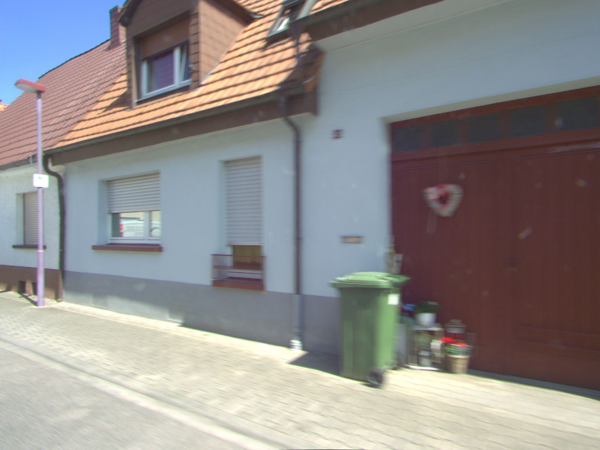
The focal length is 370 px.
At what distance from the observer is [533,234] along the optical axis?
3.65 meters

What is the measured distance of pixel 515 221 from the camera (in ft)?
12.2

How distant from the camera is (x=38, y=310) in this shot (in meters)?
7.62

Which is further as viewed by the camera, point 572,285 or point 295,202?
point 295,202

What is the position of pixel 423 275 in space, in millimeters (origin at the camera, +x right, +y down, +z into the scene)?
(1463, 571, 4265)

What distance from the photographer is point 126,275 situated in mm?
7311

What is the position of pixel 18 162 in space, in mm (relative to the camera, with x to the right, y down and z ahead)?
(-6638, -1422, 9220)

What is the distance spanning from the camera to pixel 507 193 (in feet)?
12.3

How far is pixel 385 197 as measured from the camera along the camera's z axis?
4421mm

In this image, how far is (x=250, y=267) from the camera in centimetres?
651

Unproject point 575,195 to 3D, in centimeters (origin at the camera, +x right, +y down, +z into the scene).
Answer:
(268, -28, 341)

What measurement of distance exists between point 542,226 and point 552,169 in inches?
21.9

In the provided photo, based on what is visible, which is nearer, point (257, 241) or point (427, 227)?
point (427, 227)

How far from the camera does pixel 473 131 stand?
3886mm

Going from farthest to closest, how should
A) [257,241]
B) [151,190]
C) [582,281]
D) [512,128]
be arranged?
[151,190], [257,241], [512,128], [582,281]

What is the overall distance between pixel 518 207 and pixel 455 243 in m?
0.73

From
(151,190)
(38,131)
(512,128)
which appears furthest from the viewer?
(38,131)

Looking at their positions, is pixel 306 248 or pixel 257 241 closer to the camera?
pixel 306 248

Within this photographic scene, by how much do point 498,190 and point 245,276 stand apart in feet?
12.0

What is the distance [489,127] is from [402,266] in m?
1.79

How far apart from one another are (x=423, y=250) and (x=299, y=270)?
5.26 ft

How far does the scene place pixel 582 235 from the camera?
3.40 metres

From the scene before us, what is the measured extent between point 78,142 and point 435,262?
734 cm
